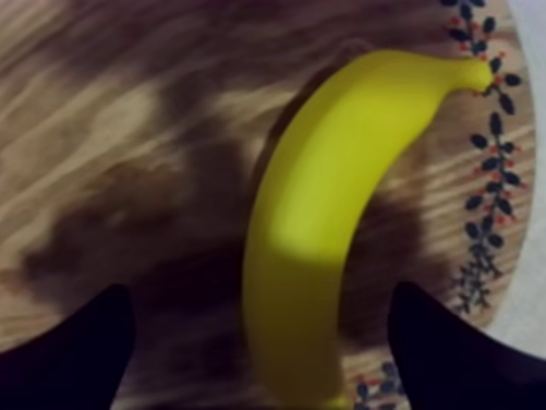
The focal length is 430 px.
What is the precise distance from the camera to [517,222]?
145 mm

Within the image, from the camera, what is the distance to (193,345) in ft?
0.503

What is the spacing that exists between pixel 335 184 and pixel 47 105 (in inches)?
4.15

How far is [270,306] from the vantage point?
12.0 cm

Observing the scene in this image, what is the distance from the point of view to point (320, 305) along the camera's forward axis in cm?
12.0

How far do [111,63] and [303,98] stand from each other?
0.224 feet

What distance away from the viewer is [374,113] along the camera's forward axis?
11.2 centimetres

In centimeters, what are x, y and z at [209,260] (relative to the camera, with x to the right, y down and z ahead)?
(-2.2, 1.9, 14.9)

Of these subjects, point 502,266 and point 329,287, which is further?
point 502,266

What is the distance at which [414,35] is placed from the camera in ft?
0.447

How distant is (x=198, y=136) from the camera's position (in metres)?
0.141

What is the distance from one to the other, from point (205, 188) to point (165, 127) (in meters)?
0.025

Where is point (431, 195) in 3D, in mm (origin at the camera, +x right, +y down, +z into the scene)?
(57, -3, 145)

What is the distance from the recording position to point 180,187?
144 mm

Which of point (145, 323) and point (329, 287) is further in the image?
point (145, 323)

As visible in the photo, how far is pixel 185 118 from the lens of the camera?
0.460 feet

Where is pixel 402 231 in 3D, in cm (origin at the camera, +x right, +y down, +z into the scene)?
(4.7, 1.0, 14.8)

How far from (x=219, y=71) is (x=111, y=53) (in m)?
0.039

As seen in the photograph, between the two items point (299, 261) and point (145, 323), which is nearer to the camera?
point (299, 261)

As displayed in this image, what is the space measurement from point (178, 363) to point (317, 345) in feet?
0.204

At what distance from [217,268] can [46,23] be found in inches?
4.39
